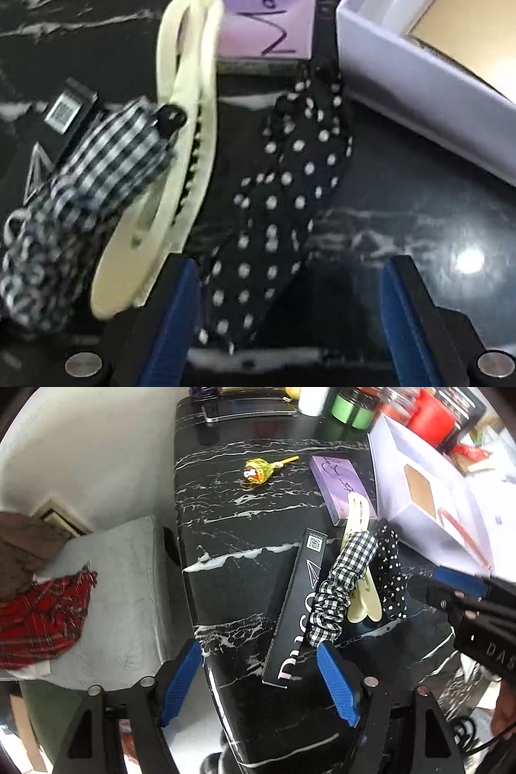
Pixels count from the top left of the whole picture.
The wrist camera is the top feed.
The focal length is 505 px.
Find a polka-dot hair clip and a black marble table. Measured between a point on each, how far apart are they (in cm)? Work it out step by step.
Polka-dot hair clip: pixel (276, 198), depth ≈ 15.5 cm
Black marble table: pixel (465, 230), depth ≈ 16.8 cm
Gap across the image ≈ 6.7 cm
Depth gap = 16.8 - 15.5 = 1.3 cm
Distance = √(gap across the image² + depth gap²) = √(6.7² + 1.3²) = 6.8 cm
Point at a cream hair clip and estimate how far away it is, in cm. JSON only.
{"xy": [170, 165], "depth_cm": 16.0}
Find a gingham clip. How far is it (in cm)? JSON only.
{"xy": [88, 198], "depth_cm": 14.7}
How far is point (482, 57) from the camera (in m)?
0.141
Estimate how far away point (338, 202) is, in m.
0.176
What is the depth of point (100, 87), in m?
0.199
